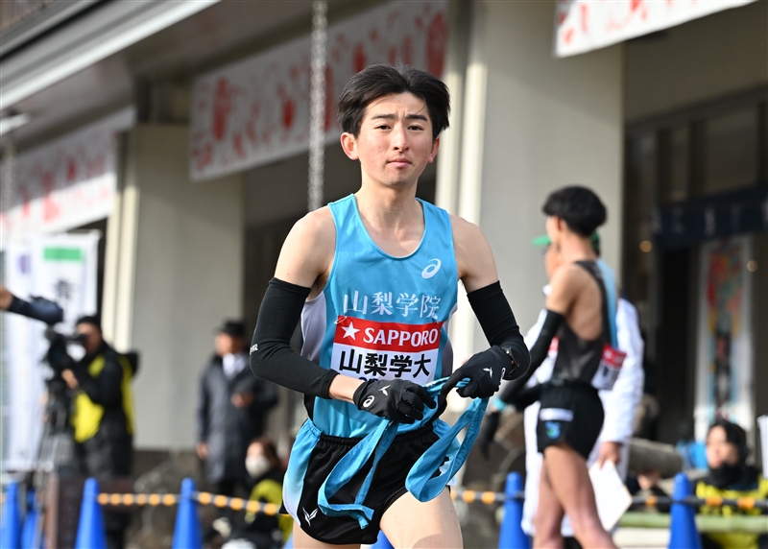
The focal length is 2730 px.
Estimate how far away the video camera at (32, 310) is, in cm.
1306.2
